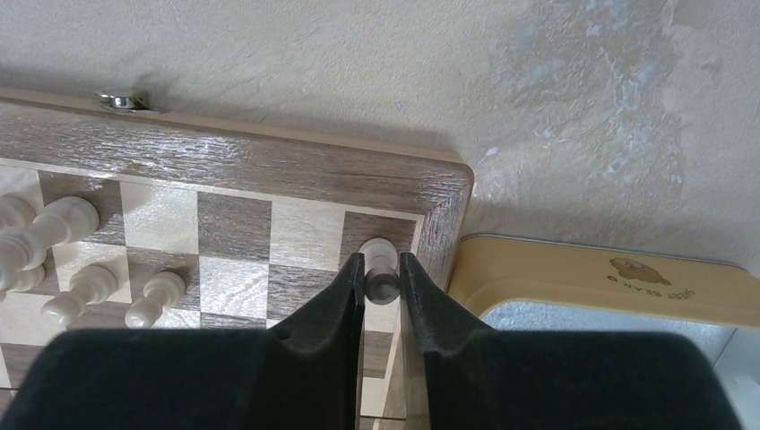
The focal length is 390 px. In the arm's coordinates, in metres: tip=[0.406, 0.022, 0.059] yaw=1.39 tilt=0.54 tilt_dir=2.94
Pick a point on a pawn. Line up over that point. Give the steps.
Pawn: at (93, 284)
Spot straight below the gripper: (382, 257)
Gap right in the picture ~ -0.123 m
Gap up in the picture ~ -0.016 m
Picture right, in the arm's axes = (cos(yaw), sin(yaw)) = (cos(1.39), sin(1.39)) = (0.180, 0.984)
Picture up, in the arm's axes = (-sin(yaw), cos(yaw)) = (-0.984, 0.180)
Move = gap right * picture right + gap up * picture up = -0.123 * (0.180, 0.984) + (-0.016) * (-0.984, 0.180) = (-0.006, -0.124) m
Target = tip + move = (0.406, 0.022) + (-0.006, -0.124) = (0.400, -0.102) m
Length of the move = sqrt((-0.006)**2 + (-0.124)**2) = 0.124 m
Already lined up (within 0.02 m)? 0.124 >= 0.02, so no
